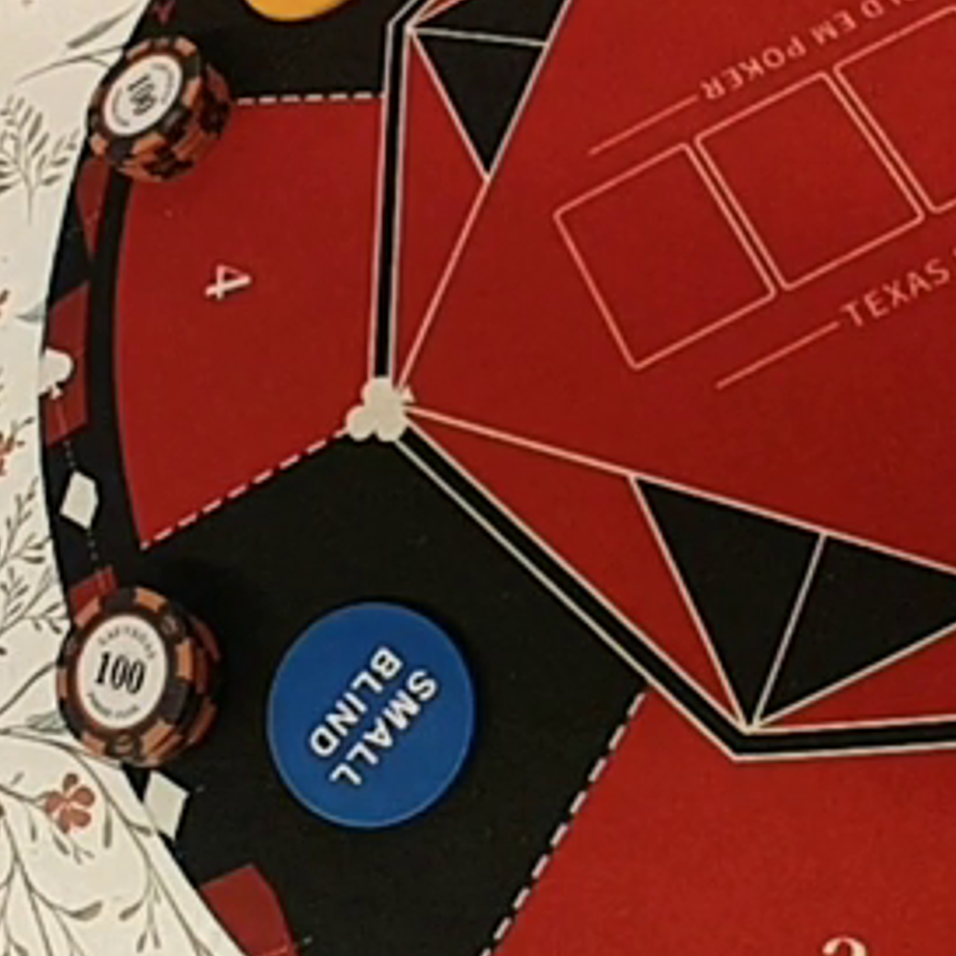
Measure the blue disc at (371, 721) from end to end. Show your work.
Real span ≈ 4.8 cm
Endpoints: (371, 604), (371, 828)
Span in pixels = 828 - 604 = 224 px
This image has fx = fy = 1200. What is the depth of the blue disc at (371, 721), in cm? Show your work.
Distance from the camera = focal length × real span / span in pixels = 1200 × 4.8 / 224 = 25.7 cm
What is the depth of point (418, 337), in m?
0.28
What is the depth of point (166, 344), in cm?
30.2
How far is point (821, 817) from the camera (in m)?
0.22
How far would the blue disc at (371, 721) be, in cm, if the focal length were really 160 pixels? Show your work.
Distance from the camera = focal length × real span / span in pixels = 160 × 4.8 / 224 = 3.4 cm
